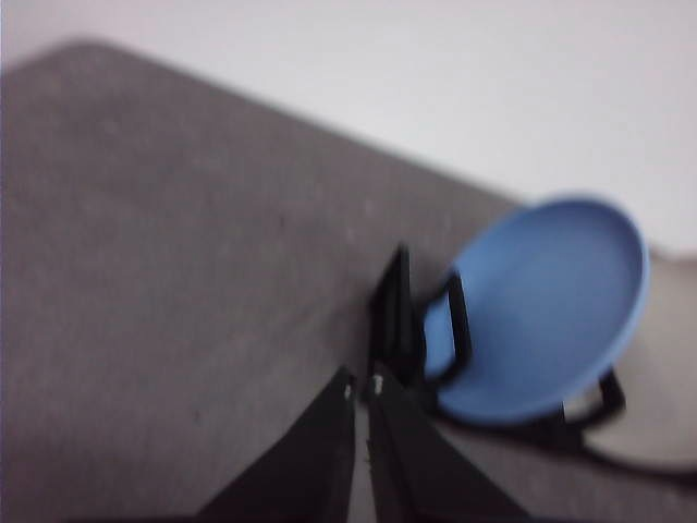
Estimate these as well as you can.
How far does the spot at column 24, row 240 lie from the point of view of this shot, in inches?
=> approx. 15.5 inches
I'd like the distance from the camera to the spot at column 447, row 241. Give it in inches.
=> approx. 24.5 inches
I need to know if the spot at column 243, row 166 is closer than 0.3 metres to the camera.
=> no
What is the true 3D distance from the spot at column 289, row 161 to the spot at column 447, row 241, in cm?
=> approx. 22.5 centimetres
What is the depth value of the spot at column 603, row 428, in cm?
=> approx. 41.4 centimetres
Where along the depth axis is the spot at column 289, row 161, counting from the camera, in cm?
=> approx. 63.0 centimetres
